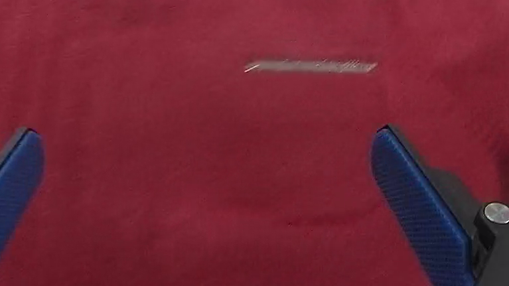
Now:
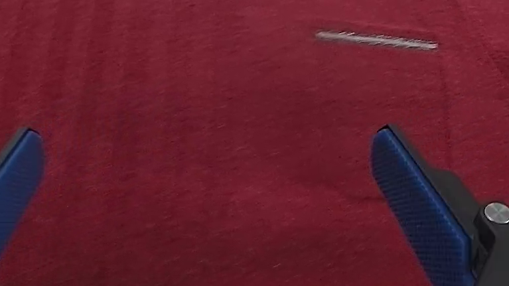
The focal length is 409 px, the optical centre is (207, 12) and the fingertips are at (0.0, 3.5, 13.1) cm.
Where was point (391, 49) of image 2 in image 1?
[326, 74]
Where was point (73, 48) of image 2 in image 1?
[31, 89]
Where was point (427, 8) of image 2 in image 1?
[366, 30]
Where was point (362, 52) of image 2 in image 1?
[295, 78]
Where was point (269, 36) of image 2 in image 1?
[206, 68]
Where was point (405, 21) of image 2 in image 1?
[341, 44]
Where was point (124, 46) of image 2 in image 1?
[74, 85]
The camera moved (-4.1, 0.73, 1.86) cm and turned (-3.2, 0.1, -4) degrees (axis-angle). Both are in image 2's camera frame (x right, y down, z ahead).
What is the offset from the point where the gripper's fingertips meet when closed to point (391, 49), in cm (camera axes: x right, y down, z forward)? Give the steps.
Same point in image 1: (326, 74)
Lens distortion: too large to triangulate
Depth ≈ 23.5 cm
Right of the camera ≈ 11.5 cm
Down from the camera ≈ 2.3 cm
Offset = (right, down, depth) − fingertips = (11.5, 2.3, 23.5) − (0.0, 3.5, 13.1) = (11.5, -1.2, 10.4) cm
Would closing now pinch that exact spot? no
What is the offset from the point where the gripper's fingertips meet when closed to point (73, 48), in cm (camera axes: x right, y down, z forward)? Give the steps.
Same point in image 1: (31, 89)
Lens distortion: too large to triangulate
Depth ≈ 23.4 cm
Right of the camera ≈ -8.0 cm
Down from the camera ≈ 2.2 cm
Offset = (right, down, depth) − fingertips = (-8.0, 2.2, 23.4) − (0.0, 3.5, 13.1) = (-8.0, -1.3, 10.3) cm
Would closing now pinch that exact spot? no
